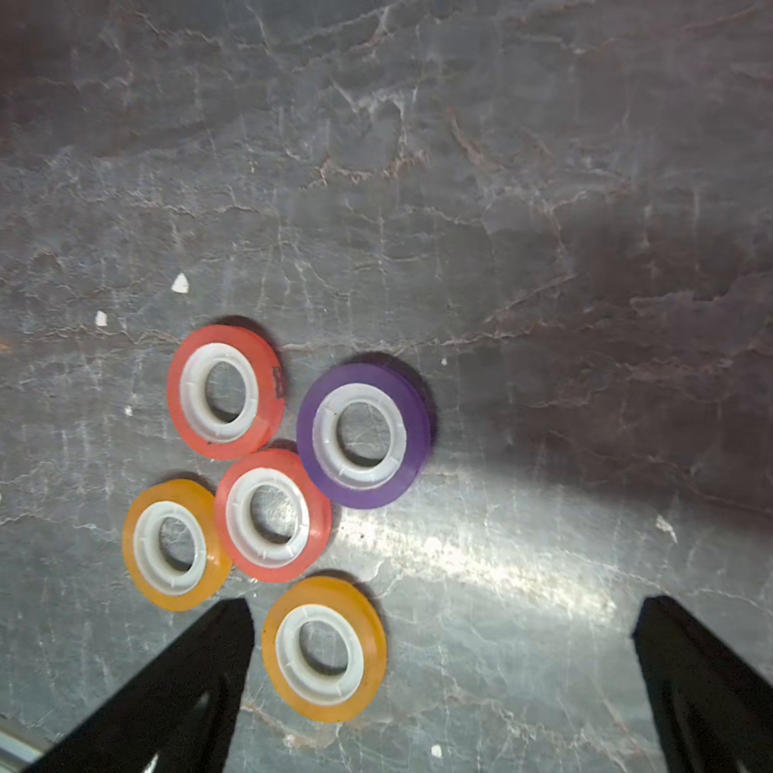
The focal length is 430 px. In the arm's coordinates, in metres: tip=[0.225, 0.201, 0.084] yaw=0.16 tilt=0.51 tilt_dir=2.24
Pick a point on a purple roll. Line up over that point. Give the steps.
Purple roll: pixel (362, 436)
Going straight down, the gripper lands at: (490, 514)
Gap right in the picture ~ -0.052 m
Gap up in the picture ~ 0.027 m
Picture right, in the arm's axes = (cos(yaw), sin(yaw)) = (cos(0.16), sin(0.16)) = (0.987, 0.159)
Picture up, in the arm's axes = (-sin(yaw), cos(yaw)) = (-0.159, 0.987)
Move = gap right * picture right + gap up * picture up = -0.052 * (0.987, 0.159) + 0.027 * (-0.159, 0.987) = (-0.056, 0.018) m
New position = tip + move = (0.225, 0.201) + (-0.056, 0.018) = (0.169, 0.219) m
Length of the move = sqrt((-0.056)**2 + 0.018**2) = 0.059 m
Lined up before moving (within 0.02 m)? 0.059 >= 0.02, so no
